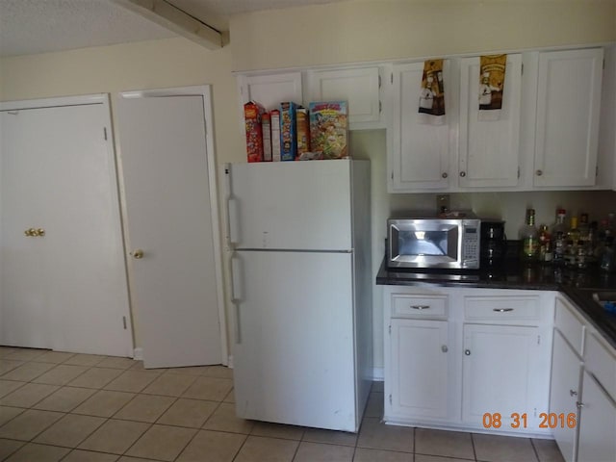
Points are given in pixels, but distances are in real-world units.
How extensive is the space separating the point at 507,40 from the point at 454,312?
1461 millimetres

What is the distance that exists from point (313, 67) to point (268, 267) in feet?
3.95

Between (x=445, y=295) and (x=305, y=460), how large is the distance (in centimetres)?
112

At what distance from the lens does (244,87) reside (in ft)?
8.51

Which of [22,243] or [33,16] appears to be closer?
[33,16]

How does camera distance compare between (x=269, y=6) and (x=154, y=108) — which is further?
(x=154, y=108)

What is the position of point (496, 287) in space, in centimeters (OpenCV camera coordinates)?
(95, 28, 207)

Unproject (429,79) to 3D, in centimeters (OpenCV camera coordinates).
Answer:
(66, -83, 225)

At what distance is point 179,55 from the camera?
9.62ft

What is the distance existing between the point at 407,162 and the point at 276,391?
1508mm

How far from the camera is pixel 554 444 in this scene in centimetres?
214

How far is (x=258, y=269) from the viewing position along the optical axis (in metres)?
2.25

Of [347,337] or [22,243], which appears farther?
[22,243]

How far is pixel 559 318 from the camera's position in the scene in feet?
6.54

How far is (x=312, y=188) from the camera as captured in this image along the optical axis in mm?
2113

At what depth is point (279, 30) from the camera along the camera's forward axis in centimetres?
245

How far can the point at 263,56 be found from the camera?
2.49 meters

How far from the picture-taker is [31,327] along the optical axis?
359cm

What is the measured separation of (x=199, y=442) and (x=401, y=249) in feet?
5.15

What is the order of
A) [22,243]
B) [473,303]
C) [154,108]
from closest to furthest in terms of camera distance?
1. [473,303]
2. [154,108]
3. [22,243]

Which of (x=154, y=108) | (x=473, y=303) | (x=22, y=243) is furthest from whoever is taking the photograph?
(x=22, y=243)

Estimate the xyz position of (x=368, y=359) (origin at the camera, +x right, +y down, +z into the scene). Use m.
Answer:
(0.39, 0.83, 2.66)

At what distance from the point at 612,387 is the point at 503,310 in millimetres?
667
